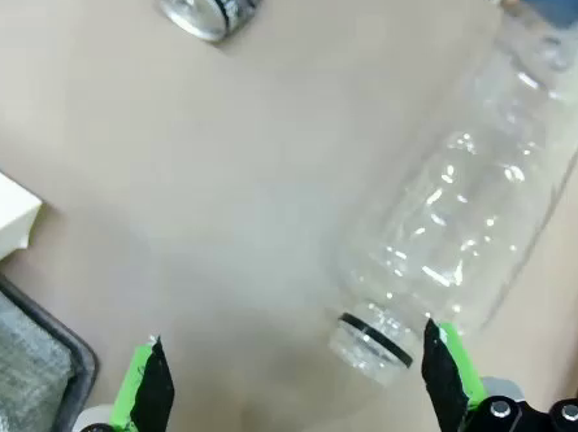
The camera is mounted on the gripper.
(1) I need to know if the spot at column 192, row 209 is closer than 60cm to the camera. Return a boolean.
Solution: True
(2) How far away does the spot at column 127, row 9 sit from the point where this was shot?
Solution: 25.8cm
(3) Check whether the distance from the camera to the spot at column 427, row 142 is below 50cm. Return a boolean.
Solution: True
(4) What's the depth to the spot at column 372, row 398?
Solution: 24.9cm
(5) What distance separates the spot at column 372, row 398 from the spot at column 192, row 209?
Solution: 14.4cm
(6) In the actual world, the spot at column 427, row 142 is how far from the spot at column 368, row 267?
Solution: 8.4cm
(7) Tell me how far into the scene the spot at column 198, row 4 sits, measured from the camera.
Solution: 23.5cm
